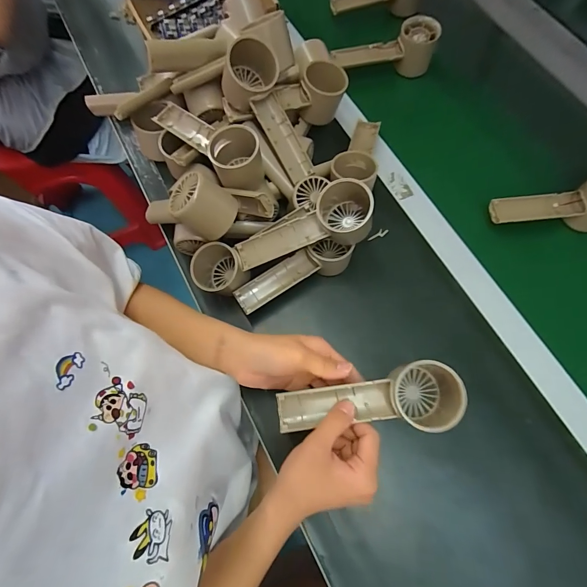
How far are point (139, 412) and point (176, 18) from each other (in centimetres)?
63.4

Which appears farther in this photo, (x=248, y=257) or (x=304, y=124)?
(x=304, y=124)

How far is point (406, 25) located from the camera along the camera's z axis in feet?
1.72

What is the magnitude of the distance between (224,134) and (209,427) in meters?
0.32

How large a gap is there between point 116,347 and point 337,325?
0.881 ft

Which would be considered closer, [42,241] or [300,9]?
[42,241]

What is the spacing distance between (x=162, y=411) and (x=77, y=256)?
145 millimetres

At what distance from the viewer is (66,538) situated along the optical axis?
0.552ft

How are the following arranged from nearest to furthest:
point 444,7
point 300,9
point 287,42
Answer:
point 287,42
point 444,7
point 300,9

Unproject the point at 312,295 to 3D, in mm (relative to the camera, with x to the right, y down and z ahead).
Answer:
(24, 2, 441)

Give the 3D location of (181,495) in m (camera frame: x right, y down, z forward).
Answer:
(-0.081, 0.145, 0.239)

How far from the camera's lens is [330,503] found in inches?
10.90

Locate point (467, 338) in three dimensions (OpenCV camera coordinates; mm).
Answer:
(206, 54, 402)

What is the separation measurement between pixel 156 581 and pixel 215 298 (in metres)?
0.29

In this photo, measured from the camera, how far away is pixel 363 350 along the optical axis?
0.42 metres

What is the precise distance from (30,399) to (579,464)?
490mm

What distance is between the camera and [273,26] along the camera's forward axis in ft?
1.28

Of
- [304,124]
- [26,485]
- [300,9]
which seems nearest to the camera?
[26,485]

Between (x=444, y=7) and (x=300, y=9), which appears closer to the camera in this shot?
(x=444, y=7)

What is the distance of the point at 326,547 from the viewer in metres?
0.34

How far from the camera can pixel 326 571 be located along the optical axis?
0.34 metres

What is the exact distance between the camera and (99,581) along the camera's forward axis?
0.17 m

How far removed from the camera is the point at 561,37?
1.969ft
